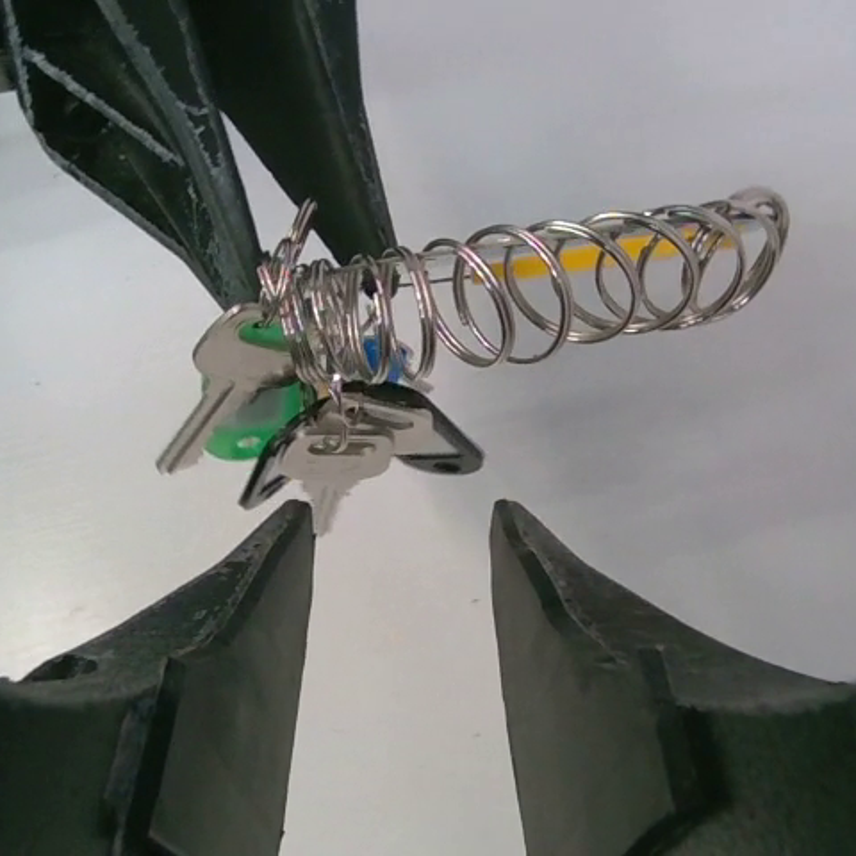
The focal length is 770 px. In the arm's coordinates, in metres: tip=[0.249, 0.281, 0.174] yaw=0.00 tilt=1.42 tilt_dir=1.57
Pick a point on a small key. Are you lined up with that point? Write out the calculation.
Small key: at (243, 366)
Spot straight below the gripper: (416, 692)
Gap right in the picture ≈ -0.031 m
Gap up in the picture ≈ 0.028 m
Picture right, in the arm's axes = (cos(yaw), sin(yaw)) = (cos(0.00), sin(0.00)) = (1.000, 0.000)
Picture up, in the arm's axes = (-sin(yaw), cos(yaw)) = (0.000, 1.000)
Move = gap right × picture right + gap up × picture up = -0.031 × (1.000, 0.000) + 0.028 × (0.000, 1.000) = (-0.031, 0.028) m
New position = tip + move = (0.249, 0.281) + (-0.031, 0.028) = (0.218, 0.309) m
Length of the move = √((-0.031)² + 0.028²) = 0.042 m
Lined up (within 0.02 m)? 0.042 ≥ 0.02, so no
